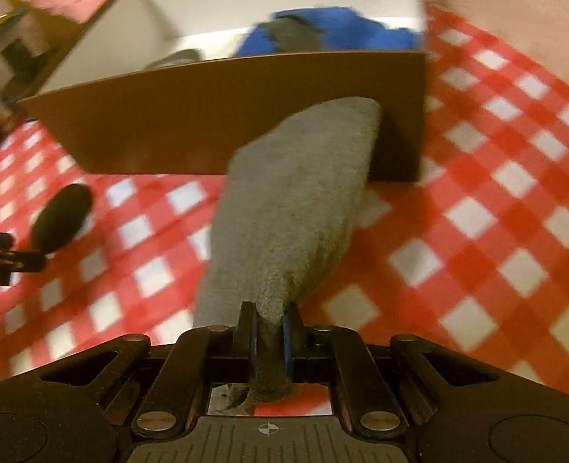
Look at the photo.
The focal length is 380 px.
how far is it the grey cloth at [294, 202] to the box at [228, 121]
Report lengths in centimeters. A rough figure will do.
approximately 13cm
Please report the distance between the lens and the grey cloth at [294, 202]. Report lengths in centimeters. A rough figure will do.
approximately 15cm
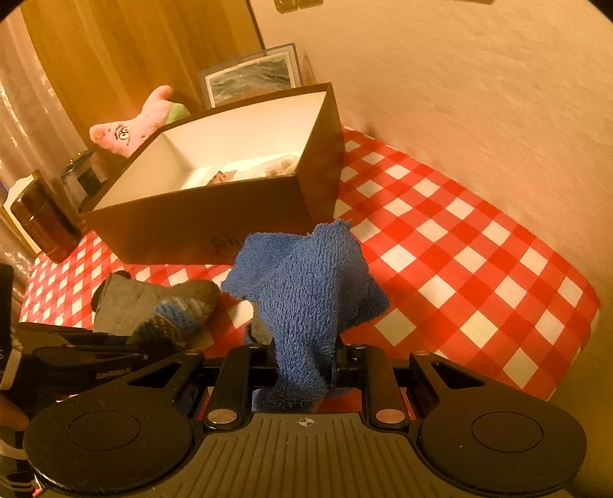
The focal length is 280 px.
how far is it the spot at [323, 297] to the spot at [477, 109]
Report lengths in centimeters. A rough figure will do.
approximately 30cm
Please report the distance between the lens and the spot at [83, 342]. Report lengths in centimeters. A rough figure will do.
approximately 19cm
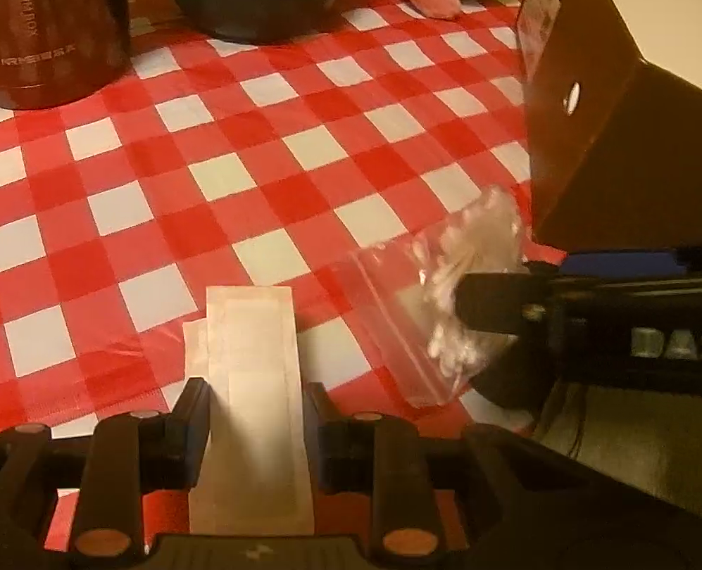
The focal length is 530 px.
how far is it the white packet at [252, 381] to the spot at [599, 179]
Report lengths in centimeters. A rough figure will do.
approximately 18cm
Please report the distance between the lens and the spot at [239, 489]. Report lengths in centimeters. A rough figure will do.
approximately 14cm
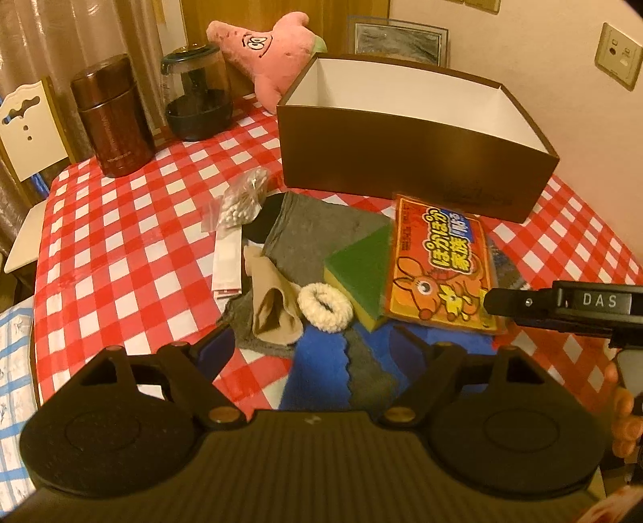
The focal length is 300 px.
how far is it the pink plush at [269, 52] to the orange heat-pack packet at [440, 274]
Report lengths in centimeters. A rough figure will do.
approximately 46cm
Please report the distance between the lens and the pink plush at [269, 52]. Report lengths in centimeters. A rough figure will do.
approximately 44cm
